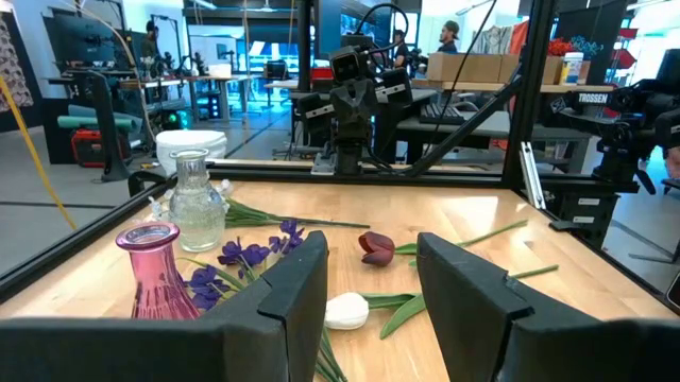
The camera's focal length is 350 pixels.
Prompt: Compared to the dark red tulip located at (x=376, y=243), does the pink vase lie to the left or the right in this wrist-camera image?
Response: left

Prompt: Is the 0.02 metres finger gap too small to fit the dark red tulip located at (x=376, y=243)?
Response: yes

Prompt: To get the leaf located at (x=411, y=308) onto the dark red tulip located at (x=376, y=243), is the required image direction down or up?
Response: up

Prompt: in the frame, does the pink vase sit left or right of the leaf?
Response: left

